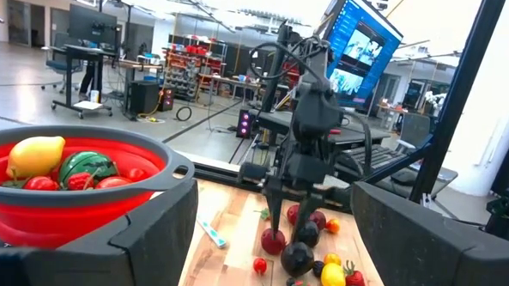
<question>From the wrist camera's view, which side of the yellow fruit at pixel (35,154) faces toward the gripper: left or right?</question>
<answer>Right.</answer>
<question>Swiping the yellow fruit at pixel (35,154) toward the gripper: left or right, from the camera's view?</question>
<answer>Right.</answer>
